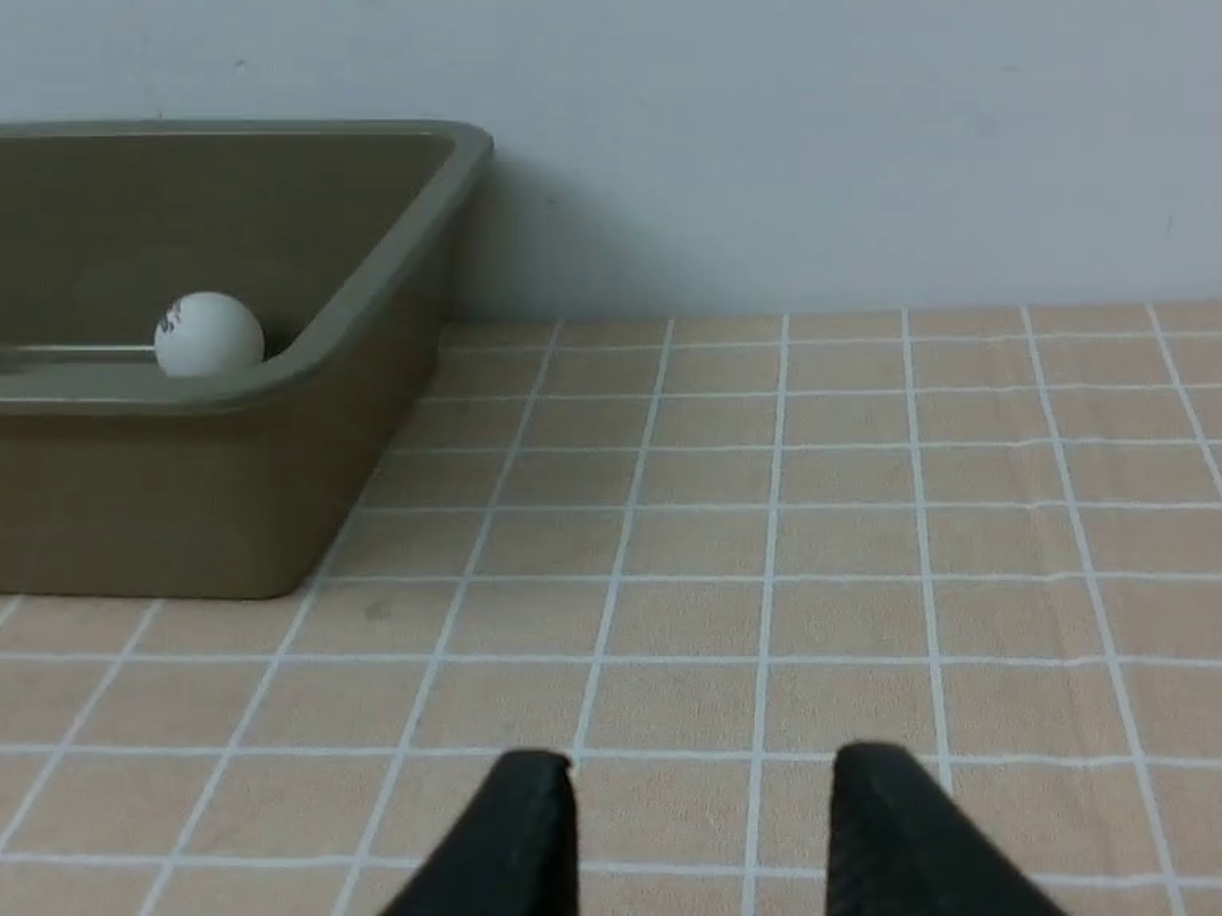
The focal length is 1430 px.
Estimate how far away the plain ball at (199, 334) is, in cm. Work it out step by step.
Actual span ≈ 3.9 cm
Edges: (154, 334), (262, 334)
Span in pixels = 262 − 154 = 108 px
Distance = focal length × actual span ÷ span in pixels = 1430 × 3.9 ÷ 108 = 51.6 cm
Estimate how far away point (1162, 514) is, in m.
0.454
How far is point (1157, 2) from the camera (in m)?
0.523
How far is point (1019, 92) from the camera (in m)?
0.546
